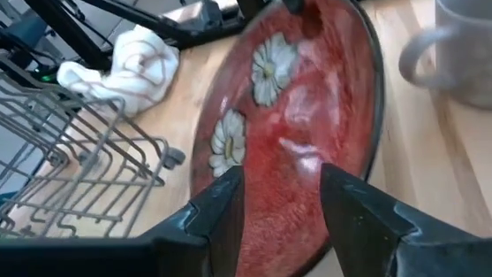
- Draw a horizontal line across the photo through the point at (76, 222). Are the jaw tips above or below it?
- above
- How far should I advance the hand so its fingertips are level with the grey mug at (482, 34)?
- approx. 128 mm
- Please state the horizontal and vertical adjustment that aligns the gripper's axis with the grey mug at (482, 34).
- 160 mm to the right, 50 mm up
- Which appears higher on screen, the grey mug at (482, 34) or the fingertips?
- the grey mug at (482, 34)
